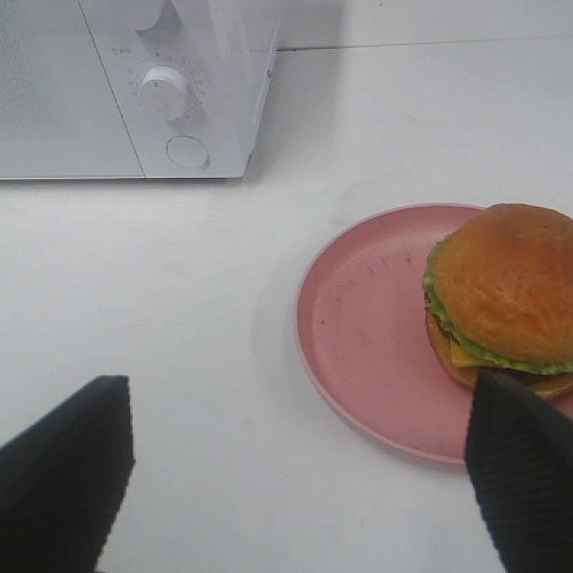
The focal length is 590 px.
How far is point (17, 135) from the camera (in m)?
0.524
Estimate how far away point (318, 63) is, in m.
0.676
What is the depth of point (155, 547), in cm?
35.1
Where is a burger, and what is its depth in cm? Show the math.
Pixel: (523, 293)
Opposite edges: (513, 369), (536, 206)
Size in the image = √((536 - 513)² + (369 - 206)²) = 165 px
Real size ≈ 9.5 cm
Distance from the camera = focal length × real size / size in the image = 590 × 9.5 / 165 = 34.0 cm
